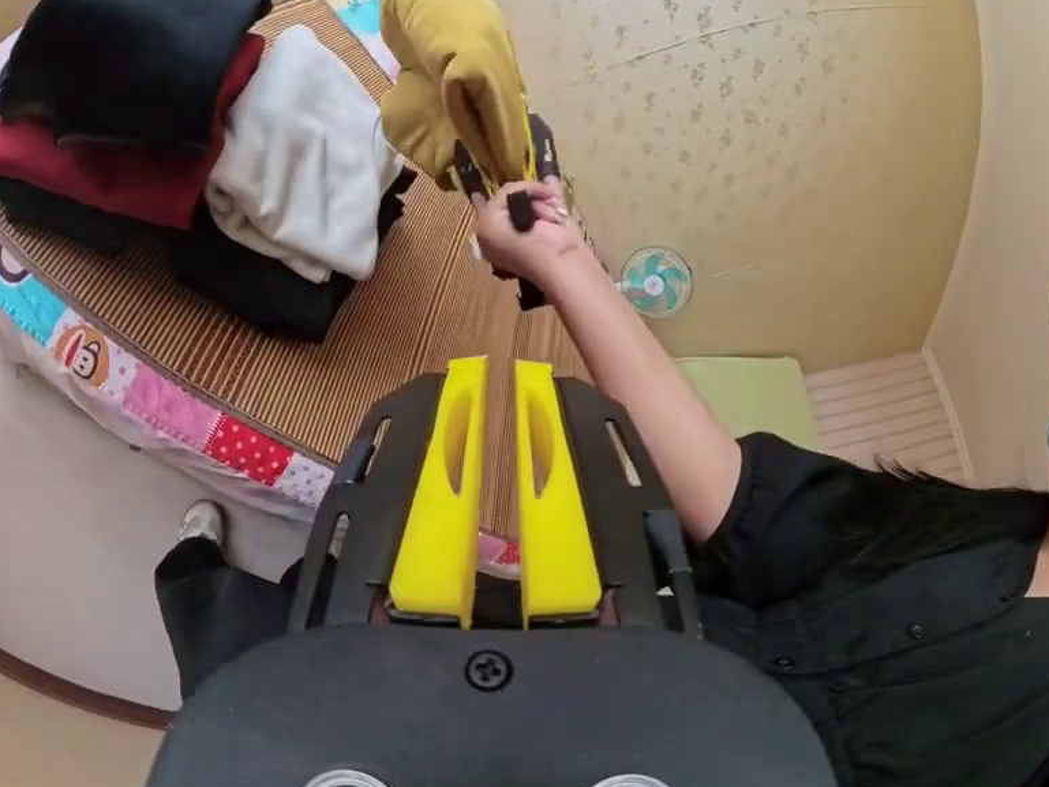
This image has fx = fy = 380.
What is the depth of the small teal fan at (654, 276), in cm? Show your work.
True size: about 34.5 cm
Endpoints: (631, 254), (684, 306)
Apparent size = sqrt((684 - 631)^2 + (306 - 254)^2) = 74 px
Distance from the camera = focal length * true size / apparent size = 380 * 34.5 / 74 = 177.2 cm
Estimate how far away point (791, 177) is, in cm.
133.3
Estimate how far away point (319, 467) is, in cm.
47.2
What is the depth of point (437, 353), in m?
0.724
